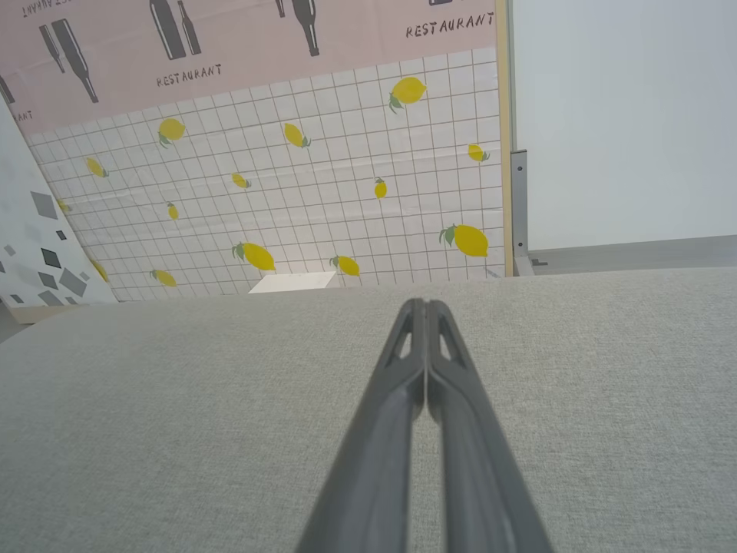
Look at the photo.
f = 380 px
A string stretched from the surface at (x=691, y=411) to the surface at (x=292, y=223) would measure 93 centimeters.
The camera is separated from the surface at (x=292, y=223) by 103 centimeters.
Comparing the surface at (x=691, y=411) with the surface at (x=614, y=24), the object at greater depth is the surface at (x=614, y=24).
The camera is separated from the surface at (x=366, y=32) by 77 centimeters.
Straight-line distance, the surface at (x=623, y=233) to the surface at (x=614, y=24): 52 centimeters.
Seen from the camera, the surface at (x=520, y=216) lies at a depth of 101 centimeters.
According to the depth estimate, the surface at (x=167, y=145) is 100 centimeters from the camera.
